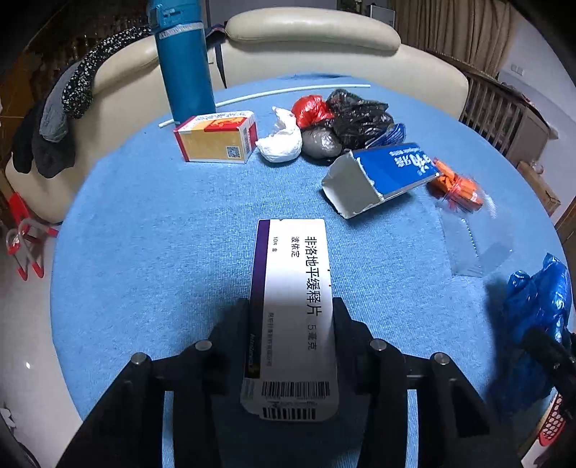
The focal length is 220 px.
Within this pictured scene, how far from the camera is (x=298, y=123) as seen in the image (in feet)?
0.704

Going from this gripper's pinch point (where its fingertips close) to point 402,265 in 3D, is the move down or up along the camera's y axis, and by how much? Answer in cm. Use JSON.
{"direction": "up", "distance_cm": 2.1}

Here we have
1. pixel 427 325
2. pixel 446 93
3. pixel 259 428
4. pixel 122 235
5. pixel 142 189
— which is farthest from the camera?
pixel 446 93

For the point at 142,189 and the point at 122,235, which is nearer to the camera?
the point at 122,235

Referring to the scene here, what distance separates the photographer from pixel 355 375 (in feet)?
0.211

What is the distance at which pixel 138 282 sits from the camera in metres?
0.134

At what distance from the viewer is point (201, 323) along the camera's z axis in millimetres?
118

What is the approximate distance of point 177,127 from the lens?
20.3cm

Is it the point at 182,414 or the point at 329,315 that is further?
the point at 329,315

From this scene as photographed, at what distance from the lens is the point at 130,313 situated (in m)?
0.119

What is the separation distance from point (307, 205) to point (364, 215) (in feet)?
0.152

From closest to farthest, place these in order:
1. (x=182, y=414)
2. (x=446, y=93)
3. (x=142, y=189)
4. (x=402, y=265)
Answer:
(x=182, y=414)
(x=402, y=265)
(x=142, y=189)
(x=446, y=93)

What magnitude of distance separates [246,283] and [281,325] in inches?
1.83

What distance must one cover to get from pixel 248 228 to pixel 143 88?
734 millimetres

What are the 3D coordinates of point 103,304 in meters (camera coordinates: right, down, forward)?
(-0.139, 0.044, 0.121)

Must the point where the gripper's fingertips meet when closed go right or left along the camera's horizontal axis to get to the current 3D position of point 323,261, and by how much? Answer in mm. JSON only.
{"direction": "right", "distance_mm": 20}

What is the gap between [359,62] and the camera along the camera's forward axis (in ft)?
1.545

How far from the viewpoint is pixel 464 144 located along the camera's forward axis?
284 mm

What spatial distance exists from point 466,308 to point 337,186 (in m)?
0.132

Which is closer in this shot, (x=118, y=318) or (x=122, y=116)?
(x=118, y=318)

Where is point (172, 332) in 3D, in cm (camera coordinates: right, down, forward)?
(-6.9, 5.2, 11.4)

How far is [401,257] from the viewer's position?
0.470ft

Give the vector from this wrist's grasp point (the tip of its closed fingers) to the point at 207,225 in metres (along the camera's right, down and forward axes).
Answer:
(-0.062, -0.051, 0.033)

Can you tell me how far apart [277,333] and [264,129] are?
0.852ft

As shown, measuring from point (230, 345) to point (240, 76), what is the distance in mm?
710

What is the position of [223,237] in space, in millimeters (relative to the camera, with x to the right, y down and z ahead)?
(-46, -6, 156)

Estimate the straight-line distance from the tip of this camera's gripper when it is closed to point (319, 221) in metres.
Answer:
0.055
